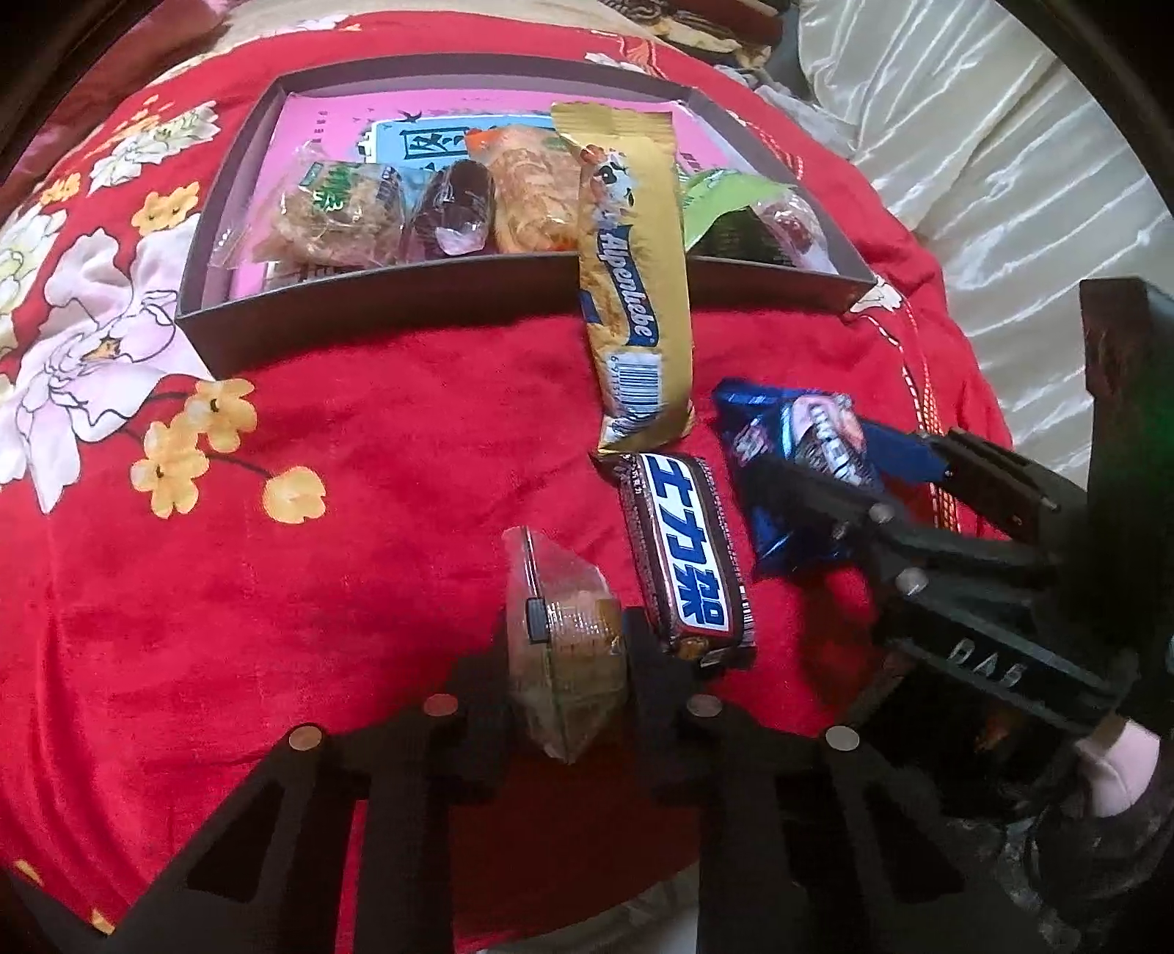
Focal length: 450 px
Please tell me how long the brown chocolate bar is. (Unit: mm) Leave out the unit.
65
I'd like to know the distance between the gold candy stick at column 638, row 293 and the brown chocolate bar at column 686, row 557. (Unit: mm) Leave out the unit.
74
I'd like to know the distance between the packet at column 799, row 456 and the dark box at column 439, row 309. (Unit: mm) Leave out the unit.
121
